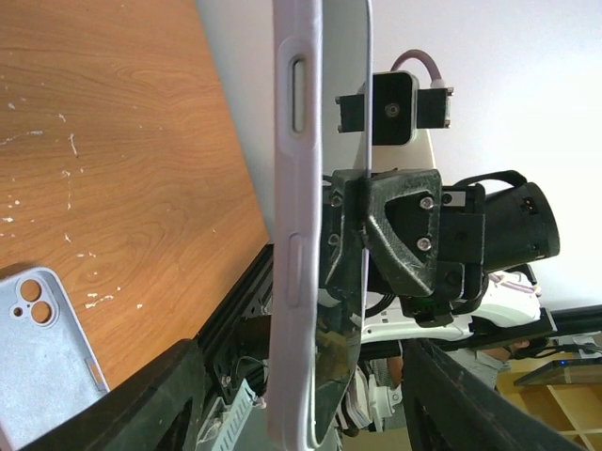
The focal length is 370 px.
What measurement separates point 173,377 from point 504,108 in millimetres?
760

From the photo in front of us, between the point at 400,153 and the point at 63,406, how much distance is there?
0.961 feet

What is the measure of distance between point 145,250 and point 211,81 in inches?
15.70

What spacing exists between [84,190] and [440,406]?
350mm

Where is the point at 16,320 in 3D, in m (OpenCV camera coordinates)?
(-0.190, 0.064, 0.246)

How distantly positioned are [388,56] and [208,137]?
0.367m

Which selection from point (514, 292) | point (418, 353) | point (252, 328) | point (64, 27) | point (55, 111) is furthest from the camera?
point (252, 328)

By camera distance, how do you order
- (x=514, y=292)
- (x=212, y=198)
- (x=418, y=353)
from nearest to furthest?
(x=418, y=353) → (x=514, y=292) → (x=212, y=198)

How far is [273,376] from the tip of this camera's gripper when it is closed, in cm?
1.0

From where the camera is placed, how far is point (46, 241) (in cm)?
28.4

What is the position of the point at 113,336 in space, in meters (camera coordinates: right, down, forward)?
(-0.166, 0.099, 0.328)

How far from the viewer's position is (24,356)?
0.809 ft

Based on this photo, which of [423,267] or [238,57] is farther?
[238,57]

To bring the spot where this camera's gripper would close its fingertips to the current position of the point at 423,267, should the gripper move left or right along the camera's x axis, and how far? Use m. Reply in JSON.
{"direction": "right", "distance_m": 0.058}

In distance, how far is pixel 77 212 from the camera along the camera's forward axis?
31.9 cm

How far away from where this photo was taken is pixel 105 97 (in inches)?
15.21

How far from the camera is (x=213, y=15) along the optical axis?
715 mm

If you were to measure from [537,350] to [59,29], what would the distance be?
844 mm

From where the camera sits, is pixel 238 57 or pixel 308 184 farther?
pixel 238 57

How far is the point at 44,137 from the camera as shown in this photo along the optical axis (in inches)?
11.93

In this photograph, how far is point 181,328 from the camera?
0.426 meters

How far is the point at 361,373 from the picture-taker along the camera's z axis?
984 millimetres

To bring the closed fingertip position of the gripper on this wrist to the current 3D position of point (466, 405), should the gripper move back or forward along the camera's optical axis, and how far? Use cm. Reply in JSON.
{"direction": "back", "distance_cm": 3.5}

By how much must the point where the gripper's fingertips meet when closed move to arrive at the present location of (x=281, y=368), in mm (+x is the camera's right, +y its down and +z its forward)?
(-6, 3, 2)

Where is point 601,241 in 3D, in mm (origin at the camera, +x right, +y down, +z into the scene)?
(589, 30, 706)

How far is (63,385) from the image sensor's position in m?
0.268

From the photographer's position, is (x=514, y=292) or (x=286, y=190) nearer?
(x=286, y=190)
